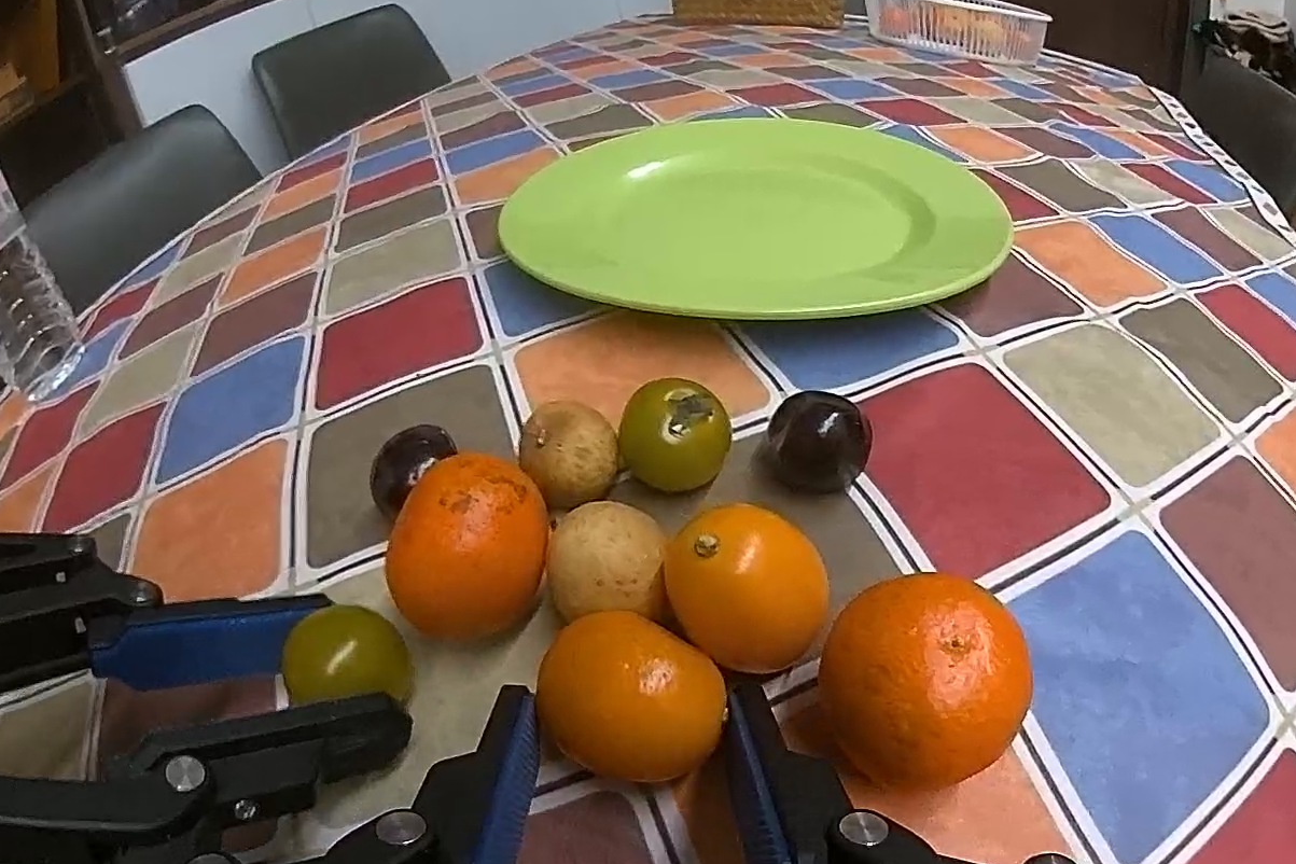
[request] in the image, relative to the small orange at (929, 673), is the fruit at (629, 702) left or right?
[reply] Left
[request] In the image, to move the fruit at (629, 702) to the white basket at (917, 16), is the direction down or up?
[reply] Up
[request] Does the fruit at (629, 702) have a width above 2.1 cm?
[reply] Yes
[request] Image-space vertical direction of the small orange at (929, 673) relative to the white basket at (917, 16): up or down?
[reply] Down
